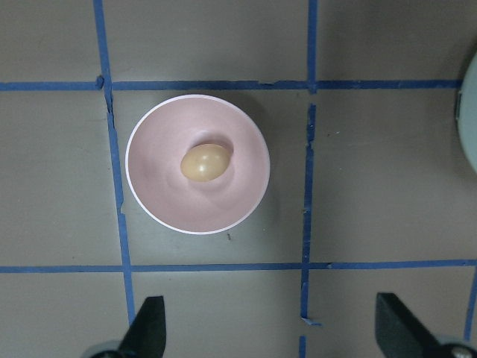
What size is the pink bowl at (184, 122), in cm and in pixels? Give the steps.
True size ≈ 14.7 cm
Opposite edges: (126, 164), (269, 164)
Size in the image = 269 - 126 = 143 px
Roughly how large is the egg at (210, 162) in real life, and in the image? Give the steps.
True size ≈ 5.4 cm
Opposite edges: (181, 162), (229, 162)
Size in the image = 229 - 181 = 48 px
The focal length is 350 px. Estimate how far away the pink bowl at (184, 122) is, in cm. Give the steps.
Depth = focal length × true size / size in the image = 350 × 14.7 / 143 = 36.0 cm
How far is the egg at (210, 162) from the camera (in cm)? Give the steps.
Depth = focal length × true size / size in the image = 350 × 5.4 / 48 = 39.4 cm
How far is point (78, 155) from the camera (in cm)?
41.9
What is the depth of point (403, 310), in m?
0.129
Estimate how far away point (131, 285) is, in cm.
46.9
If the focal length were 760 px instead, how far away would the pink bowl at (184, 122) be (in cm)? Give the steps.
Depth = focal length × true size / size in the image = 760 × 14.7 / 143 = 78.1 cm
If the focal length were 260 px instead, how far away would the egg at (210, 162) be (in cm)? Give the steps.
Depth = focal length × true size / size in the image = 260 × 5.4 / 48 = 29.2 cm
